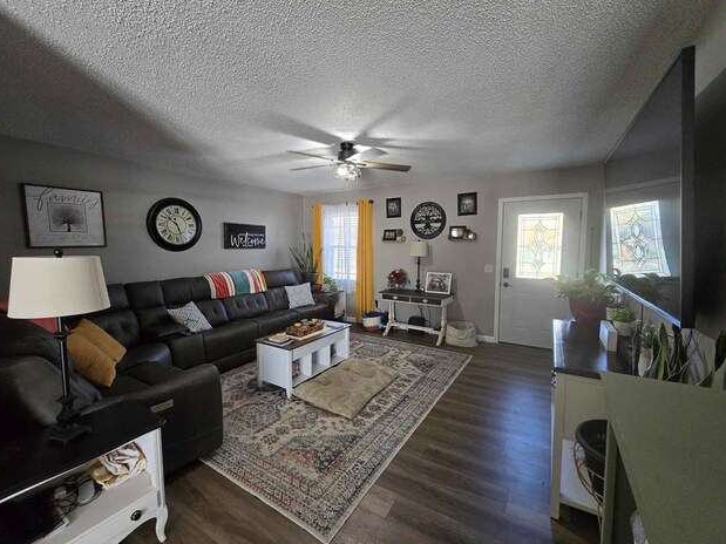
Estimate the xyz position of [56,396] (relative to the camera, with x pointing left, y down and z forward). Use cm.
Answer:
(137, 56, 133)

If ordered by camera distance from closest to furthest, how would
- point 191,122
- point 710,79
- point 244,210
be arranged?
point 710,79, point 191,122, point 244,210

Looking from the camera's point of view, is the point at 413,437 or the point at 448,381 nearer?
the point at 413,437

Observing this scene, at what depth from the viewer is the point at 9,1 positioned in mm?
1230

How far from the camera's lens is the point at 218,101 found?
206 cm

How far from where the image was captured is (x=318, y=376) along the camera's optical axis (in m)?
3.12

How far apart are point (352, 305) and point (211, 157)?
10.8 ft

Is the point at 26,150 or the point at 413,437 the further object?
the point at 26,150

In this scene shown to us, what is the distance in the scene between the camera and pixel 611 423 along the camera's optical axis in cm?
76

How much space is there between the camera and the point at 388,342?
4.31 m

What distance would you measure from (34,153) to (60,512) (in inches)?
126

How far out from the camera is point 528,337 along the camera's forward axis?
4.12m

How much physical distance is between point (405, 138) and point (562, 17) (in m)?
1.55

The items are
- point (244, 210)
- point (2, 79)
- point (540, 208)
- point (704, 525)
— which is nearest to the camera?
point (704, 525)

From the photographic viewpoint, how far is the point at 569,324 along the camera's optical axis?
2.41m

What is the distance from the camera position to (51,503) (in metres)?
1.26

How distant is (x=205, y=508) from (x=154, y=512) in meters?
0.31

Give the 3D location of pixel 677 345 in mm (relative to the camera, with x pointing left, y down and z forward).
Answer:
(-1269, 297, 1213)

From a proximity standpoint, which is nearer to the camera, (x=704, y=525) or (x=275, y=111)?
(x=704, y=525)

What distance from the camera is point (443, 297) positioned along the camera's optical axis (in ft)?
14.3

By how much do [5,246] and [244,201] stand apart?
2.70 metres

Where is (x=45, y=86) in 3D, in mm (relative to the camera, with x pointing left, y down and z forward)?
(1976, -1155, 1859)

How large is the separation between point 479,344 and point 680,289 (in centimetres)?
342
